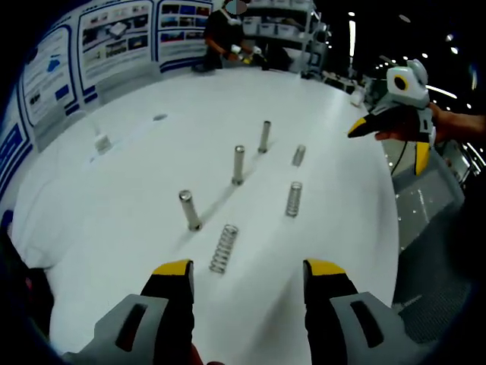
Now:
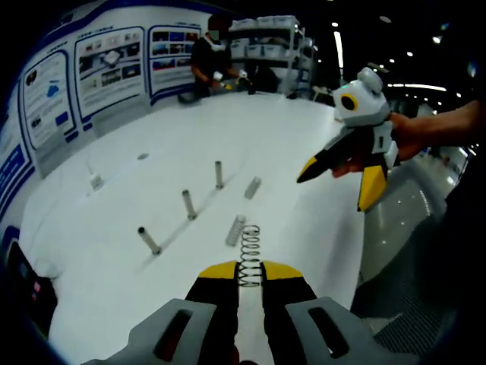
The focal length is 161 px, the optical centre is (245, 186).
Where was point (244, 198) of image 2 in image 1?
[292, 165]
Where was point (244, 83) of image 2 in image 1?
[256, 59]
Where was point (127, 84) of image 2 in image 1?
[133, 56]
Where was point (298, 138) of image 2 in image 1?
[325, 115]
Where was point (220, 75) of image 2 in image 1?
[238, 48]
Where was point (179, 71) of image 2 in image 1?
[188, 44]
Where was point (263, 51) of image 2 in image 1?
[277, 30]
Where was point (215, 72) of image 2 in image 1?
[232, 45]
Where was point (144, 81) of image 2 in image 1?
[151, 53]
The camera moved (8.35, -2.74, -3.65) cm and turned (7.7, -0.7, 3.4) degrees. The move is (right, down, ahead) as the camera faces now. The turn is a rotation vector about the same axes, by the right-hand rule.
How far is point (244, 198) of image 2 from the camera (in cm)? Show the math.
Match in image 1: (292, 165)
Lens distortion: small
Without the rotation = (292, 165) rotated by (-7.7, 0.7, -3.4) degrees = (293, 184)
Parallax in x = 293 − 244 = 49 px
Pixels from centre = 293 − 245 = 48 px
Depth = (focal length × move right − pixels from centre × move ahead) / parallax = (161 × 8.35 − 48 × (-3.65)) / 49 = (1344.35 − (-175.2)) / 49 = 1519.55 / 49 = 31.0 cm
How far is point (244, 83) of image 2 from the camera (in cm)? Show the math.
Match in image 1: (256, 59)
Lens distortion: too large to triangulate
Depth by eye ≈ 145.3 cm
